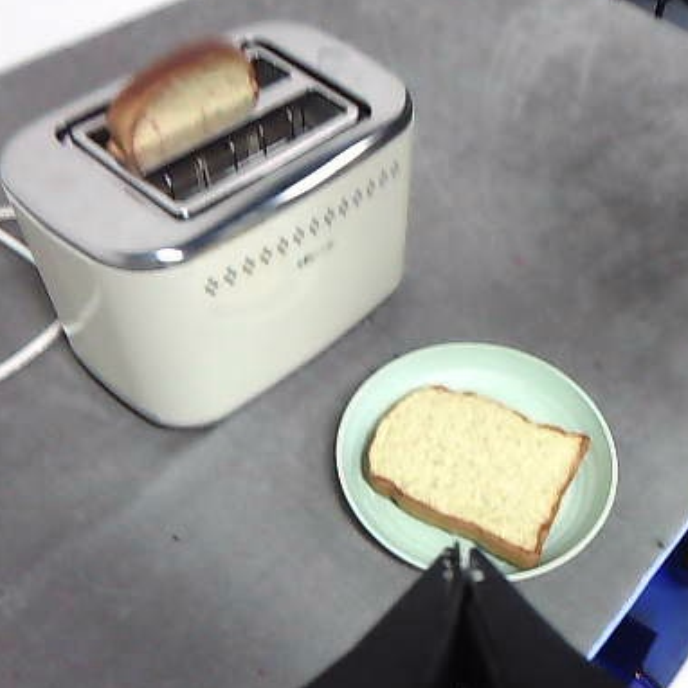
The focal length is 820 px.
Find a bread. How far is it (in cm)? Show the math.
Pixel: (461, 461)
Opposite edges: (379, 426), (559, 504)
Size in pixels = √((559 − 379)² + (504 − 426)²) = 196 px
Real size ≈ 14.0 cm
Distance from the camera = focal length × real size ÷ size in pixels = 820 × 14.0 ÷ 196 = 58.6 cm
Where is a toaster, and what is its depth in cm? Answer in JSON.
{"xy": [202, 274], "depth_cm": 46.5}
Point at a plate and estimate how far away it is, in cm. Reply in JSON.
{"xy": [506, 373], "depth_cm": 64.2}
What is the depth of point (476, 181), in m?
0.782
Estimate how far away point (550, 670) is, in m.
0.090
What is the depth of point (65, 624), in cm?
50.3
